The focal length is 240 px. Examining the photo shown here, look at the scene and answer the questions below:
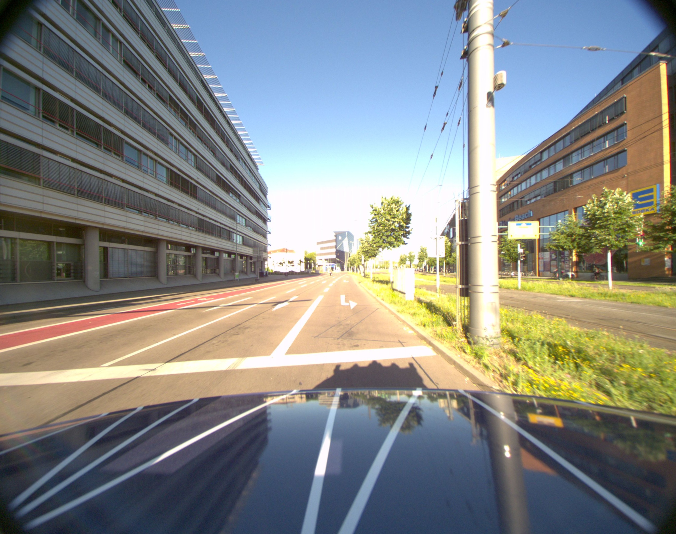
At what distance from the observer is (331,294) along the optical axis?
15.8m

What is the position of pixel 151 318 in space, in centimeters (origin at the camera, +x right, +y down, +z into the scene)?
(-713, 186, 902)

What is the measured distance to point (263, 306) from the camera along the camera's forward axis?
11473 millimetres

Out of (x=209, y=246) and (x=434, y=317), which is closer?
(x=434, y=317)

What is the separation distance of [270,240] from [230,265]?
24.9 meters

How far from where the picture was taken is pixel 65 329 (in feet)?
24.7

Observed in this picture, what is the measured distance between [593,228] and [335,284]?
1988cm

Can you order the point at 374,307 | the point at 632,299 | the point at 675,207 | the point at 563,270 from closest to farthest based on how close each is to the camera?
the point at 374,307 → the point at 632,299 → the point at 675,207 → the point at 563,270

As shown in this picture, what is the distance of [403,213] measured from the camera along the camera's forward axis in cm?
1357

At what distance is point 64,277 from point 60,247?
5.78 ft

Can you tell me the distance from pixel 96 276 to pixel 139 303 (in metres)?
3.49

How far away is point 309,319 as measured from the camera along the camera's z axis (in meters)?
8.13

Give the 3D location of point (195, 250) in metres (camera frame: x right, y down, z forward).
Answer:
(-15.82, -2.14, 26.20)

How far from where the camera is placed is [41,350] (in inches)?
215

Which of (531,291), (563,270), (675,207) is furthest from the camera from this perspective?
(563,270)

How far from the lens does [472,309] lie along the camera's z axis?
432 cm

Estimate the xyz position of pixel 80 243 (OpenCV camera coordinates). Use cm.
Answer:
(-1548, -157, 1419)

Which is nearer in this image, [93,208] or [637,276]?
[93,208]

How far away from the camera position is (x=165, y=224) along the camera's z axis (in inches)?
783

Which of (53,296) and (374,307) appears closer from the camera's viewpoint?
(374,307)

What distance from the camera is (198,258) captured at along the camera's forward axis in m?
26.2

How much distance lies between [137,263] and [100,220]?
4963 millimetres

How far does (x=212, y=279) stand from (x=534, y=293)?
1255 inches
